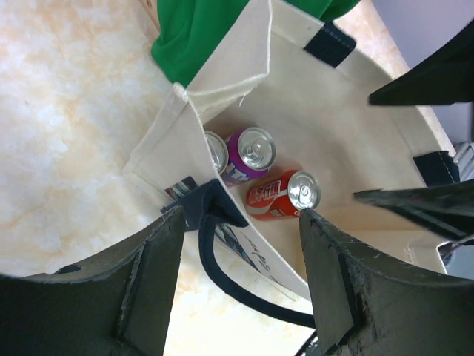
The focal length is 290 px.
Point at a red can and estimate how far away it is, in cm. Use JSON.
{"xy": [278, 198], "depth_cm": 37.5}
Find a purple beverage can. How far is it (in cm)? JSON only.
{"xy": [250, 146], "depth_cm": 35.2}
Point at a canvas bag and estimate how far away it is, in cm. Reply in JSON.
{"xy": [315, 81], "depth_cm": 29.6}
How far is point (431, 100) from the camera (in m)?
0.242
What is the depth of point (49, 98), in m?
0.370
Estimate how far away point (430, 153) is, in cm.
29.4
